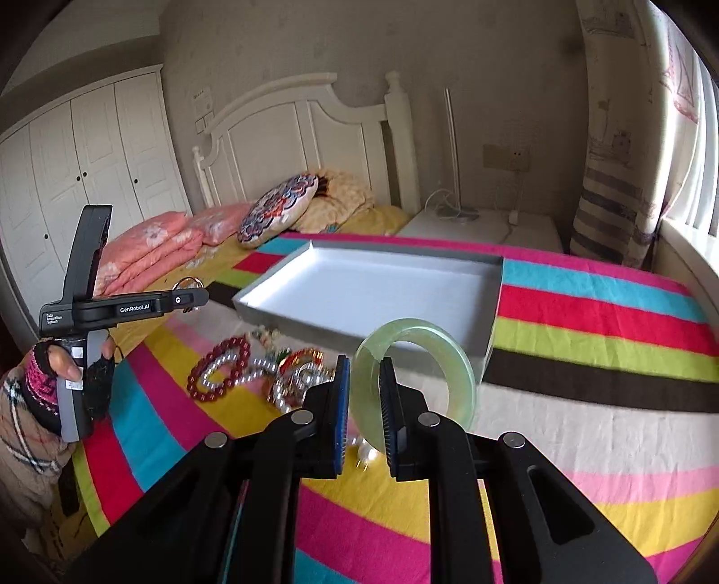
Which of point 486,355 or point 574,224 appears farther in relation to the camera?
point 574,224

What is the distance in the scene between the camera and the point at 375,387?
11.5 centimetres

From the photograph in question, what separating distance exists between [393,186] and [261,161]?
0.764 m

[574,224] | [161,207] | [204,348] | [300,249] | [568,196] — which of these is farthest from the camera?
[161,207]

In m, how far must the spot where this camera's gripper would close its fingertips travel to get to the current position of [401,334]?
0.028

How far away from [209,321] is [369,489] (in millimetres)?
313

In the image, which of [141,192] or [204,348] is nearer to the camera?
[204,348]

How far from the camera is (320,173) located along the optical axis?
110.9 cm

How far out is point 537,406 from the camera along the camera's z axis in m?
0.170

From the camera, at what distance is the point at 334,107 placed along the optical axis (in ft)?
3.131

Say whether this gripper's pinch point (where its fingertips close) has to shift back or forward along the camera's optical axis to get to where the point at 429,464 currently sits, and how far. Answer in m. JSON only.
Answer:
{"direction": "back", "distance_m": 0.070}

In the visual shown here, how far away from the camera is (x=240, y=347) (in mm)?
270

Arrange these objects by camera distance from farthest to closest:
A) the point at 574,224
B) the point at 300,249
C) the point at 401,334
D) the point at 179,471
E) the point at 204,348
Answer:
the point at 574,224, the point at 300,249, the point at 204,348, the point at 401,334, the point at 179,471

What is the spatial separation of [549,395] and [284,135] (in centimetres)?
140.1

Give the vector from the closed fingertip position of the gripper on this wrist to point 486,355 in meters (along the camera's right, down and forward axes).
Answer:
(0.090, 0.006, 0.055)

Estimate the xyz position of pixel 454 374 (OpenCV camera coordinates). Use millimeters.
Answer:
(51, 43, 143)

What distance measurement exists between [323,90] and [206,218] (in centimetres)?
102.2

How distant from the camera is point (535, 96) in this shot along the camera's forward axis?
0.614m

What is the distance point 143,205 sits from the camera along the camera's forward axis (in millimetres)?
1612

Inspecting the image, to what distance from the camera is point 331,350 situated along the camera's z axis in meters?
0.265

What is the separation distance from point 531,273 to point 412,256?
0.535ft

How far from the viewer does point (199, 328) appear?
0.340 metres

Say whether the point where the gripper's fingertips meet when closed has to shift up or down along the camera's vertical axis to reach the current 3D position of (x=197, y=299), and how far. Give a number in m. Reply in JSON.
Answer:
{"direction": "up", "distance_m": 0.034}

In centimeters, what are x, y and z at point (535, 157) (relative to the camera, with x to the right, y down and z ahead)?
(61.5, -49.5, 74.4)

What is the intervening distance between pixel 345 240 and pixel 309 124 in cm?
89.3

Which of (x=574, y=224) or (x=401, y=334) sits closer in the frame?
(x=401, y=334)

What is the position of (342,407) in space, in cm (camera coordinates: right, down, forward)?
(-0.6, 3.4, 8.0)
